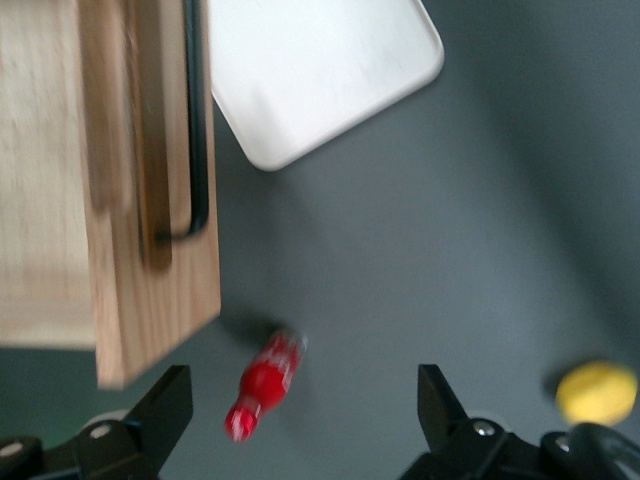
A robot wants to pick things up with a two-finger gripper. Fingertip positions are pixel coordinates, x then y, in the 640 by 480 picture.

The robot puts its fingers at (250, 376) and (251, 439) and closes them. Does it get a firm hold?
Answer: Yes

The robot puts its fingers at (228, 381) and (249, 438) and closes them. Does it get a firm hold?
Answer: Yes

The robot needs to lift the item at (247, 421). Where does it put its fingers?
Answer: [[216, 397], [280, 422]]

